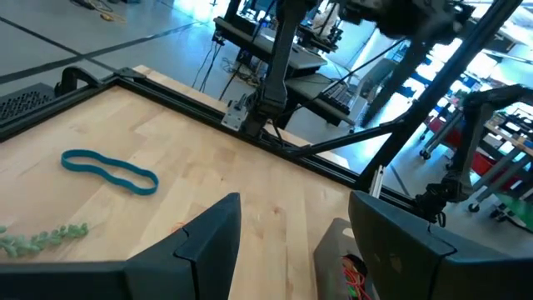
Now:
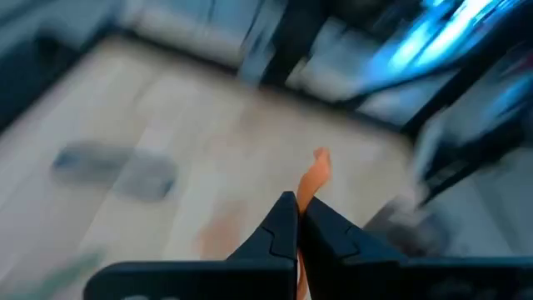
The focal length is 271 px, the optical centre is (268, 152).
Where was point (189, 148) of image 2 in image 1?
[172, 168]
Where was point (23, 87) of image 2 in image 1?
[44, 107]
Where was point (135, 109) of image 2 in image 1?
[131, 135]
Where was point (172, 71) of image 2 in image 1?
[165, 114]
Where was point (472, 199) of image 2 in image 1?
hidden
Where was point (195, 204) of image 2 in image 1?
[172, 207]
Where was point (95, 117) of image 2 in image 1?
[98, 135]
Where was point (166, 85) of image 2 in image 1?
[159, 123]
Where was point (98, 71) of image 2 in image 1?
[106, 105]
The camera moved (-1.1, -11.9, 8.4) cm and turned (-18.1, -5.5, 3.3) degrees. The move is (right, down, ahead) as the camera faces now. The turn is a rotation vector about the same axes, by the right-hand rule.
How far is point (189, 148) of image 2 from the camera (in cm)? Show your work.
Same point in image 1: (172, 168)
Lens distortion: small
With the camera's turn undone = (172, 168) rotated by (18.1, 5.5, -3.3) degrees = (197, 86)
Disparity in y = 86 - 148 = -62 px
Pixels from centre = 86 - 152 = -66 px
Depth = (focal length * move down - pixels from centre * move ahead) / disparity = (271 * (-11.9) - (-66) * 8.4) / (-62) = (-3224.9 - (-554.4)) / (-62) = -2670.5 / (-62) = 43.1 cm
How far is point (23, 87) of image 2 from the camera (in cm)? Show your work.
Same point in image 1: (44, 107)
Lens distortion: small
With the camera's turn undone = (44, 107) rotated by (18.1, 5.5, -3.3) degrees = (61, 31)
Disparity in y = 31 - 87 = -56 px
Pixels from centre = 31 - 152 = -121 px
Depth = (focal length * move down - pixels from centre * move ahead) / disparity = (271 * (-11.9) - (-121) * 8.4) / (-56) = (-3224.9 - (-1016.4)) / (-56) = -2208.5 / (-56) = 39.4 cm
